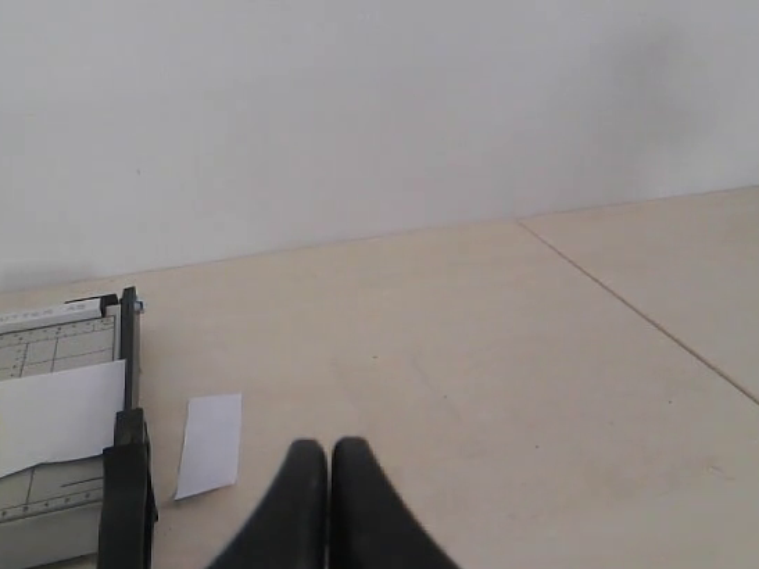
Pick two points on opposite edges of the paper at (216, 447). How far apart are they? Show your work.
Physical size ≈ 3.8 cm
Endpoints: (183, 443), (238, 450)
Apparent size = √((238 - 183)² + (450 - 443)²) = 55 px
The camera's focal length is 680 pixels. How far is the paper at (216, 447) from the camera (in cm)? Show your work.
Depth = focal length · physical size / apparent size = 680 · 3.8 / 55 = 47.0 cm
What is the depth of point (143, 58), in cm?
58.7
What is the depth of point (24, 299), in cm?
64.4
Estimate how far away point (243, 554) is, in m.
0.08
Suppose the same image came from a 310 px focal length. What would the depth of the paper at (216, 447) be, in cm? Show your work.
Depth = focal length · physical size / apparent size = 310 · 3.8 / 55 = 21.4 cm
